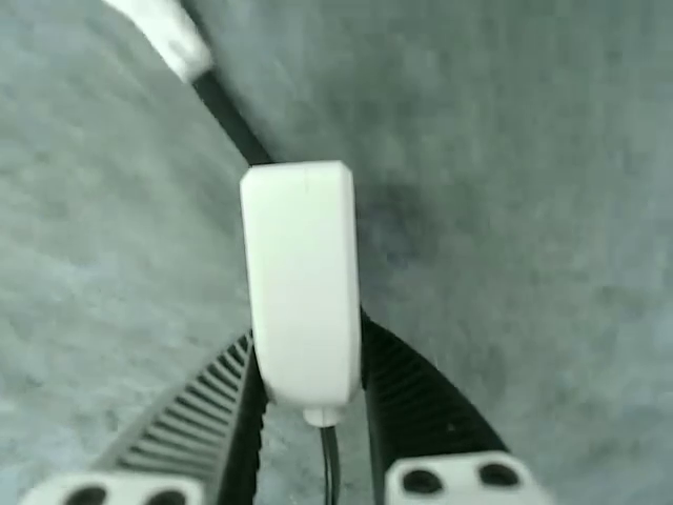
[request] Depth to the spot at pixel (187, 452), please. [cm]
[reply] 8.1 cm
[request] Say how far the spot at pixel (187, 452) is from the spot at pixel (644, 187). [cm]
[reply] 11.1 cm
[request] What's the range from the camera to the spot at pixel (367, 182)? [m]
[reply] 0.112 m
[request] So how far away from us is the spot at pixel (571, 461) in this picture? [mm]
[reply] 173 mm
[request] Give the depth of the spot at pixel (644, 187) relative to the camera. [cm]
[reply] 11.0 cm
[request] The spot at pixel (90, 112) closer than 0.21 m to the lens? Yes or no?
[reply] yes
